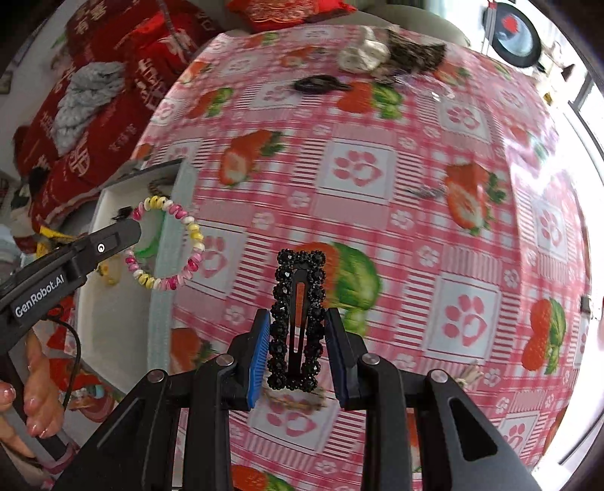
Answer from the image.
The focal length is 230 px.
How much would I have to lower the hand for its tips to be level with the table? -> about 6.7 cm
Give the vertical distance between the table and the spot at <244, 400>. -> about 13.3 cm
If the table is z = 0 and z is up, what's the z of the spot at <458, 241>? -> about 0.0 cm
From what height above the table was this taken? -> about 19.8 cm
